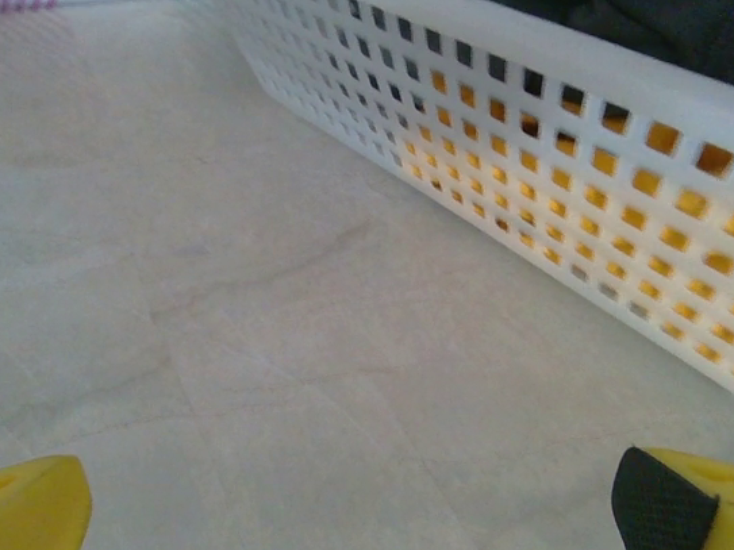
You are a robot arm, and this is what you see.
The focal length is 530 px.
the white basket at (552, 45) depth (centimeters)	12.2
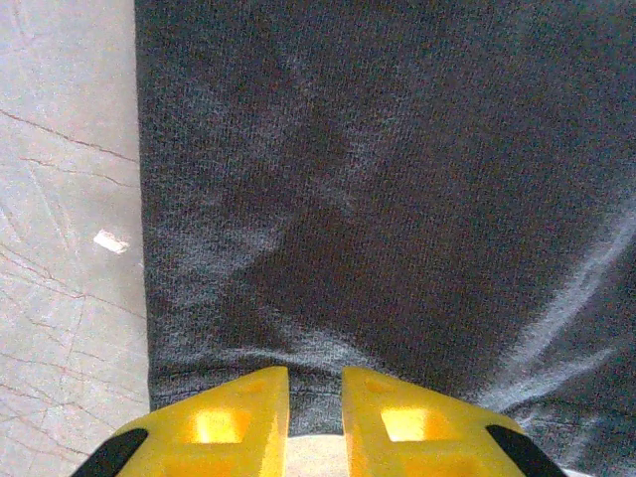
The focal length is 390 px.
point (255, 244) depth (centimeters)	9.0
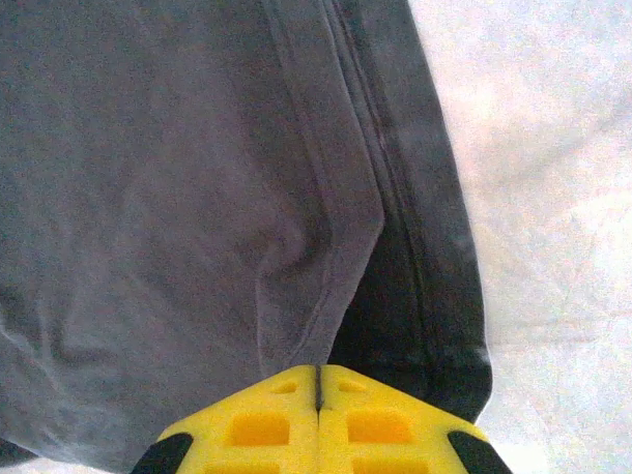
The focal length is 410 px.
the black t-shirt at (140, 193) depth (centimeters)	19.0
